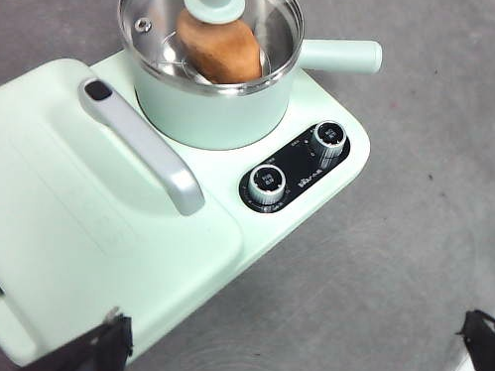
The separation between the fingertips and the potato at (221, 46) measures 32 centimeters.
